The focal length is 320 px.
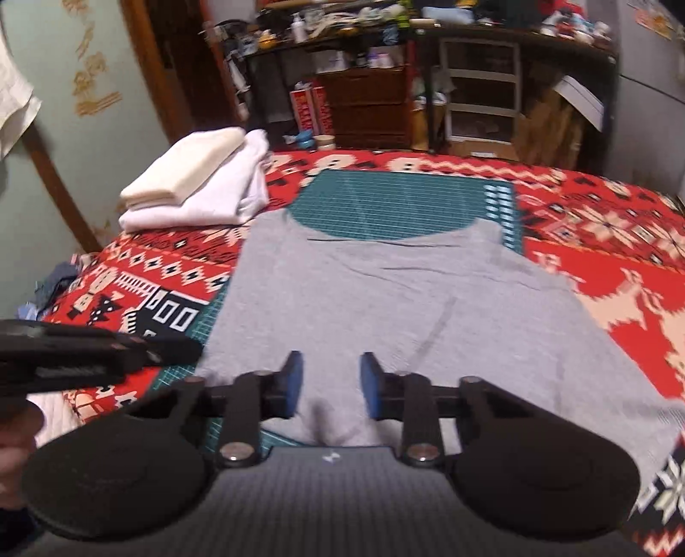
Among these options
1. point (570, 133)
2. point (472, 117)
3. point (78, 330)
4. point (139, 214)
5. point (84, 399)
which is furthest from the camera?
point (472, 117)

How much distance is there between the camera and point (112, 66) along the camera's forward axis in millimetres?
1008

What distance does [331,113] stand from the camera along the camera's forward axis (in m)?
1.720

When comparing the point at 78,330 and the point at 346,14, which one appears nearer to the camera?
the point at 78,330

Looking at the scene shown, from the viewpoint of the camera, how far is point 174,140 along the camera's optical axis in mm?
1482

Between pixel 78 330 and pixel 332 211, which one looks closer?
pixel 78 330

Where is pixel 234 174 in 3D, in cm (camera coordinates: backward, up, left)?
(-47.2, 17.0, 15.2)

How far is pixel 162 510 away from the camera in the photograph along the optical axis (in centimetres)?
3.5

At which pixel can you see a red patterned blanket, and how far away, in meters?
[600,214], 0.301 meters

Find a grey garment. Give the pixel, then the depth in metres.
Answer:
(407, 309), 0.249 metres

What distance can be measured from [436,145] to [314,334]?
160.4 cm

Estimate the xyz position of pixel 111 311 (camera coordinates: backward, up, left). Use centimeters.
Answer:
(-33.5, -3.9, 28.0)

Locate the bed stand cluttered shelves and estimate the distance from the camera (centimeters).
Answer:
(480, 94), 141.6 centimeters

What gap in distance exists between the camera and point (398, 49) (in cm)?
130.9

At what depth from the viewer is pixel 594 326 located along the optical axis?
19.6cm

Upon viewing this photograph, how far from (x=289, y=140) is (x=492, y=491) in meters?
2.294

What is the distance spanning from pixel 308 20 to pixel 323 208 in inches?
68.40

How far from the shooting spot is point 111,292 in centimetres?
36.3

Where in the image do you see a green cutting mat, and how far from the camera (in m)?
(398,202), 0.387 m

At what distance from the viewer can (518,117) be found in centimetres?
137.0

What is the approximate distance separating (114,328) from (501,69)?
1.940 m
